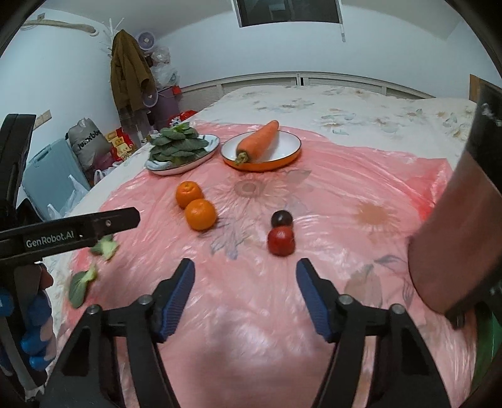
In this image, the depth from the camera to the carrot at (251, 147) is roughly 33.9 centimeters.
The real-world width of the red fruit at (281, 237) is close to 3.0 centimeters.
